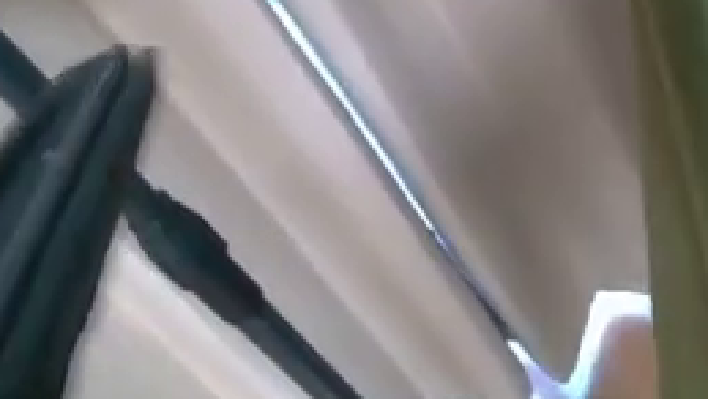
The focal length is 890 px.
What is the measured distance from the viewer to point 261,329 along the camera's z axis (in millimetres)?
518

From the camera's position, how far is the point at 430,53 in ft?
2.417

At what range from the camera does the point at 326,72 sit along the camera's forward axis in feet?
2.317

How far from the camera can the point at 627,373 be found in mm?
1185

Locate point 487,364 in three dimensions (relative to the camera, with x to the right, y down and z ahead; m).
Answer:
(0.170, 0.206, 1.136)

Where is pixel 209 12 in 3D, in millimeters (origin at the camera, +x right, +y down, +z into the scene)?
(-103, -135, 633)

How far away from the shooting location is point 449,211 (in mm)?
886

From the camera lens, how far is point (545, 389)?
1217 millimetres

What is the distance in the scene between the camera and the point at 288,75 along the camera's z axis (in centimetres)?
69.2

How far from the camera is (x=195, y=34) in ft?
2.106

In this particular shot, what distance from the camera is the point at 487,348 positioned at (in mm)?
1102
